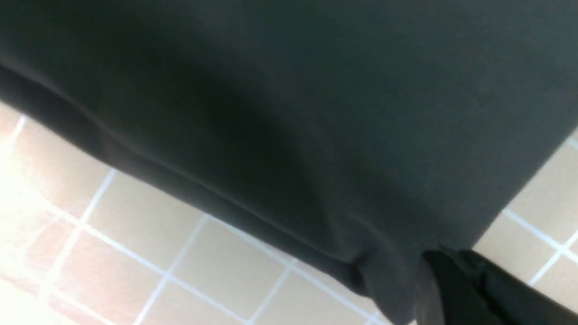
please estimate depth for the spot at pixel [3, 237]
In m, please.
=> Approx. 0.215 metres.
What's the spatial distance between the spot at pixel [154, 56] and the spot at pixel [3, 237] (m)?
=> Approx. 0.126 metres.
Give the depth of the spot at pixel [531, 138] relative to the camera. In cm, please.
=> Approx. 18.1 centimetres.
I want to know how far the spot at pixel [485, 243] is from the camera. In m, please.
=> Approx. 0.196 metres.
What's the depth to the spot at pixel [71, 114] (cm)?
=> Approx. 19.2 centimetres.
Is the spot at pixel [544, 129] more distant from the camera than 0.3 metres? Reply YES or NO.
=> NO.
